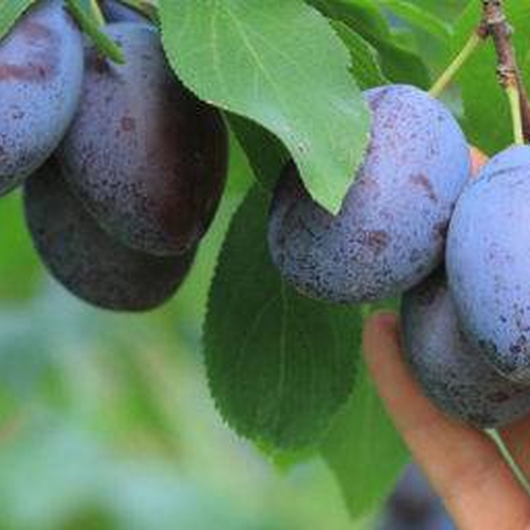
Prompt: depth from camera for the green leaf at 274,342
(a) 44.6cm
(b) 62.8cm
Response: b

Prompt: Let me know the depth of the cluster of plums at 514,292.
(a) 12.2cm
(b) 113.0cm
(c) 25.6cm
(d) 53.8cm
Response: d

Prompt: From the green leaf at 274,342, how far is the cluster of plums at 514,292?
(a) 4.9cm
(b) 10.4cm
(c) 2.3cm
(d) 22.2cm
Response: b

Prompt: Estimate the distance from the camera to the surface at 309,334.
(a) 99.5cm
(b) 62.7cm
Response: b

